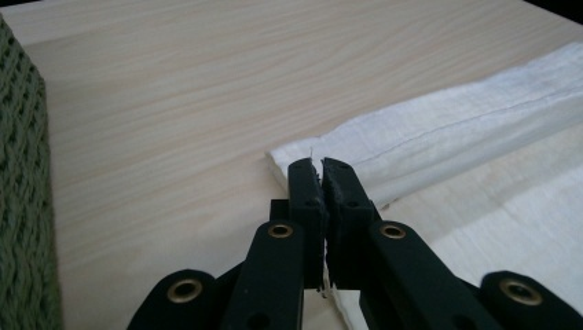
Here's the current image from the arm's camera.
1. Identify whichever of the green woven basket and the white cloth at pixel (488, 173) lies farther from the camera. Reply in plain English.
The white cloth, it's more distant.
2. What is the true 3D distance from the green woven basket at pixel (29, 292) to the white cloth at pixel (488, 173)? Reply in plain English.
Straight line: 24.6cm.
